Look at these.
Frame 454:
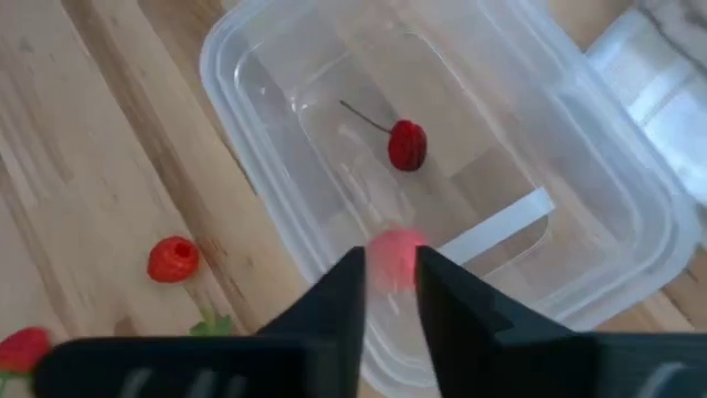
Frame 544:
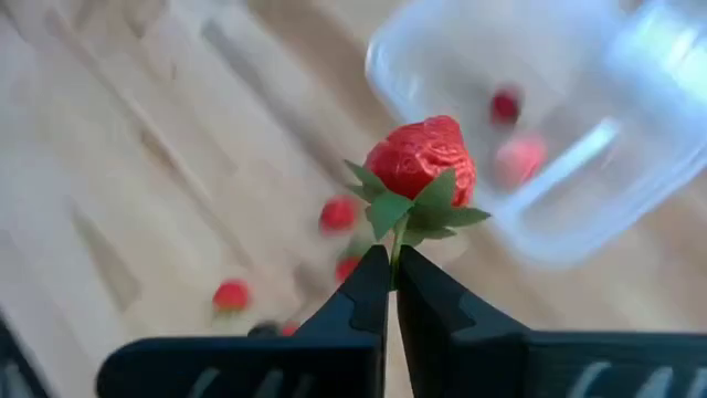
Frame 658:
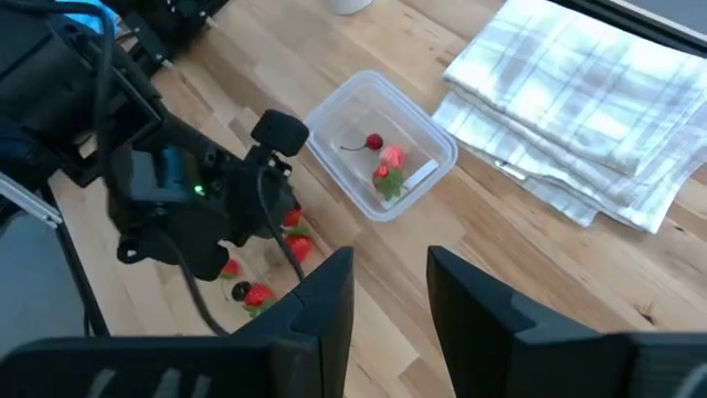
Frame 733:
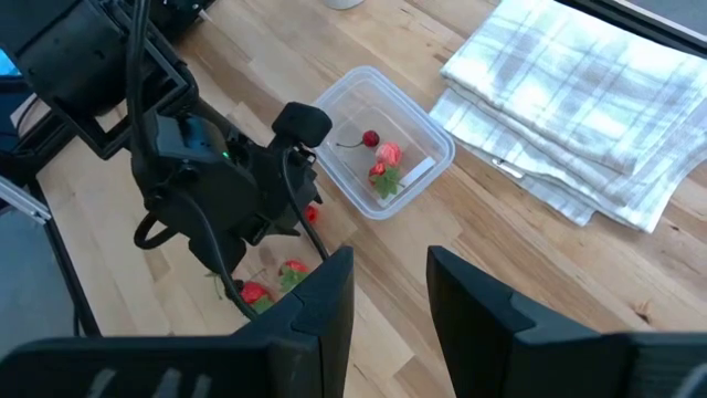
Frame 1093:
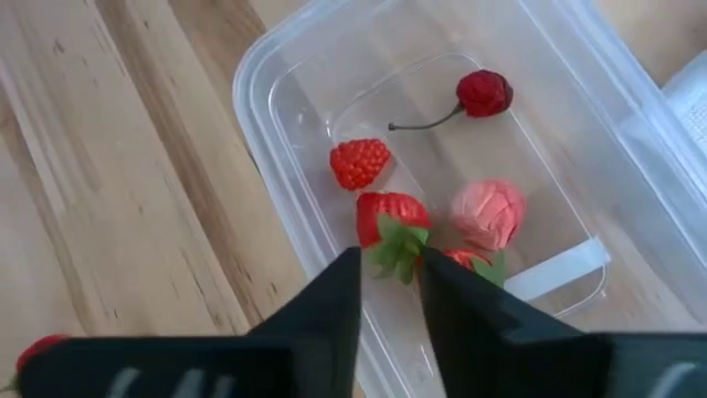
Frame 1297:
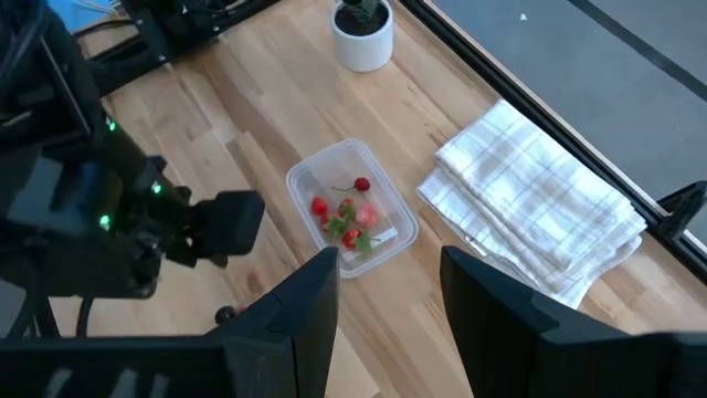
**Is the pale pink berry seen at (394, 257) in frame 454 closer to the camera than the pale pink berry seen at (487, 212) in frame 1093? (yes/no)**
No.

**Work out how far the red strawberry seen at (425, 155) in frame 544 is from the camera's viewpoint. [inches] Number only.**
3.7

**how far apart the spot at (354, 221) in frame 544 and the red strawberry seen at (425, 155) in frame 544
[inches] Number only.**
6.9

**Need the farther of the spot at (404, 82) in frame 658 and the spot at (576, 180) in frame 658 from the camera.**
spot at (404, 82) in frame 658

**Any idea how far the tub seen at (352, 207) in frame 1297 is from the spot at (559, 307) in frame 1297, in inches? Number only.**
17.7

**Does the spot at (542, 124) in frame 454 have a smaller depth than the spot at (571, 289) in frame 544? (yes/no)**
Yes.

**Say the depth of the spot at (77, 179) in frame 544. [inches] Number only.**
12.9

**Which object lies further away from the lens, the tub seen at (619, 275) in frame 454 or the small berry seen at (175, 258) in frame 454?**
small berry

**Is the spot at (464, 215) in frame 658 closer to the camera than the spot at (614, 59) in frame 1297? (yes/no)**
Yes.

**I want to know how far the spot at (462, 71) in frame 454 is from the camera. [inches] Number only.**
7.3

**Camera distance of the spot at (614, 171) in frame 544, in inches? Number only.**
9.2

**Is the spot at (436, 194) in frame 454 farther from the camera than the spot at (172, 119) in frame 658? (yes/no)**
No.

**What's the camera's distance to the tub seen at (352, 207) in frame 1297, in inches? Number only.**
20.2

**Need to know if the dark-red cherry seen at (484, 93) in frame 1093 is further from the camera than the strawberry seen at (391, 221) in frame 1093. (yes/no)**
Yes.

